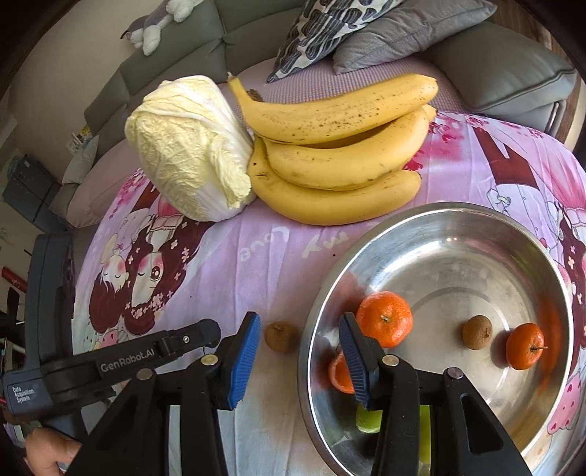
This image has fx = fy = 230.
The spot at (325,155) from the spot at (221,96), distance? [cm] 10.4 cm
Which sits further from the lens, the spot at (136,217) or the spot at (405,84)? the spot at (136,217)
distance camera the spot at (325,155)
[cm] 17.0 cm
Who's farther from the camera here, the spot at (104,230) or the spot at (431,212)? the spot at (104,230)
